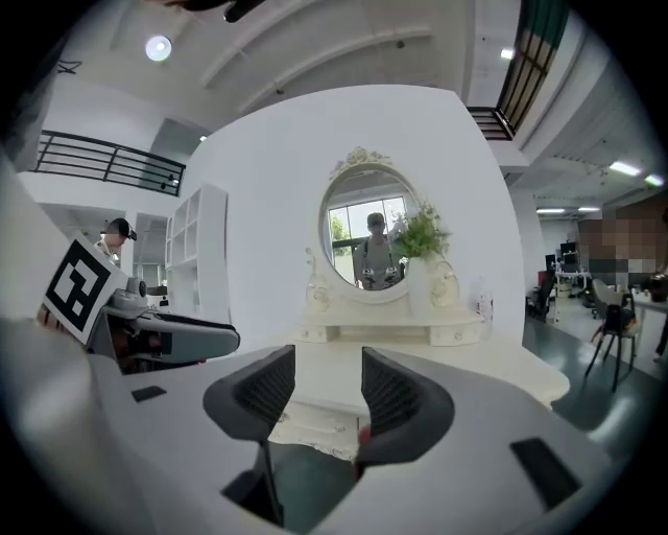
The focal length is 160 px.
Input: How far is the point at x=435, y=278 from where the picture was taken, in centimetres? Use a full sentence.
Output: From the lens, the point at x=435, y=278 is about 53 cm away.
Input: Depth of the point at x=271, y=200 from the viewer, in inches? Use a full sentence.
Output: Looking through the camera, the point at x=271, y=200 is about 34 in away.
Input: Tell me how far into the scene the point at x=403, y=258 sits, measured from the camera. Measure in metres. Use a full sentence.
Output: In camera coordinates, the point at x=403, y=258 has a depth of 0.59 m.
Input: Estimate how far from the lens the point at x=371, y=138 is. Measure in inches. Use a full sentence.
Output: The point at x=371, y=138 lies at roughly 24 in from the camera.
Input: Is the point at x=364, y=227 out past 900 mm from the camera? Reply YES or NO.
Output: NO
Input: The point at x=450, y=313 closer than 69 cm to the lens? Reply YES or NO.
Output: YES
